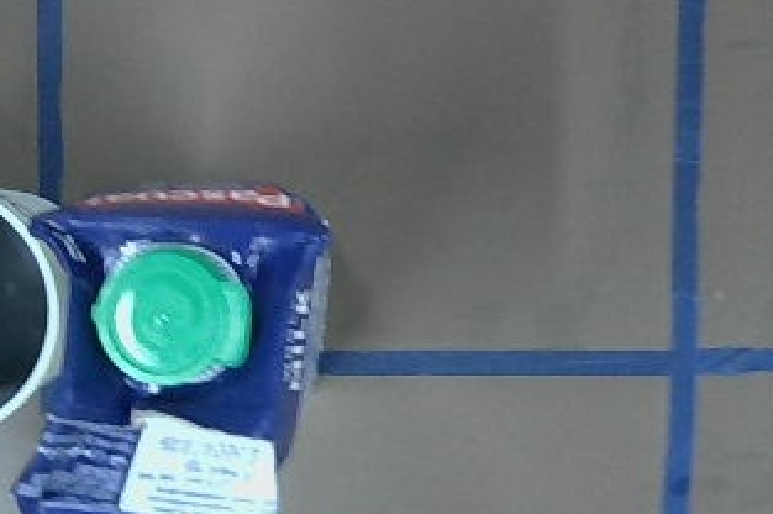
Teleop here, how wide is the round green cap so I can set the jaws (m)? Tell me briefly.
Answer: A gripper closing on the round green cap needs an opening of about 0.035 m.
